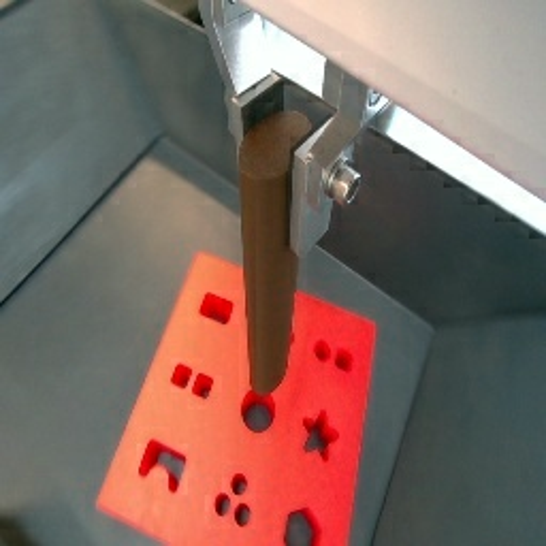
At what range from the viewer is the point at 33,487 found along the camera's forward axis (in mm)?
353

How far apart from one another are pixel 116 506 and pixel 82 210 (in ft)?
1.07

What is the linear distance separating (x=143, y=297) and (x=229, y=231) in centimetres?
14.0

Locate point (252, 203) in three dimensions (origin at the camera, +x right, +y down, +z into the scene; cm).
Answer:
(-0.5, -2.0, 12.8)

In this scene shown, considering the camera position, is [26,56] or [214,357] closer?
[214,357]

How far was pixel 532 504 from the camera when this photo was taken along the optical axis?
0.28 meters

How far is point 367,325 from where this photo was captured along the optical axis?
393 millimetres

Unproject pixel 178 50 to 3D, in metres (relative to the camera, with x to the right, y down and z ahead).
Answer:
(-0.127, -0.240, 0.474)

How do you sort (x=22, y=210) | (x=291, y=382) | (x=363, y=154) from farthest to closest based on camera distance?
1. (x=22, y=210)
2. (x=363, y=154)
3. (x=291, y=382)

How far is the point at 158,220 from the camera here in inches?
19.61

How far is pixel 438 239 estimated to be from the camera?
39.5cm

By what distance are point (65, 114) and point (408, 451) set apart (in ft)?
1.86

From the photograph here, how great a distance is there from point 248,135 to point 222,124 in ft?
1.25

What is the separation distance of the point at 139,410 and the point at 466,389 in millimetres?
357

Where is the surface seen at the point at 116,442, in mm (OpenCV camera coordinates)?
(-171, 145, 375)

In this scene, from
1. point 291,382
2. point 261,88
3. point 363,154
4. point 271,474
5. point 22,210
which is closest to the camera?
point 261,88

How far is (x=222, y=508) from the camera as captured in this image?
12.75 inches

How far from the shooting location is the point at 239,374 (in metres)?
0.36

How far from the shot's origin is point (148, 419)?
339 mm

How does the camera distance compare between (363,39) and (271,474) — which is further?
(271,474)

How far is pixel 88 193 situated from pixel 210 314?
9.73 inches

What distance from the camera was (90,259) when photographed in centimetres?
46.7

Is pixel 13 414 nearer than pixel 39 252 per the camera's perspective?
Yes
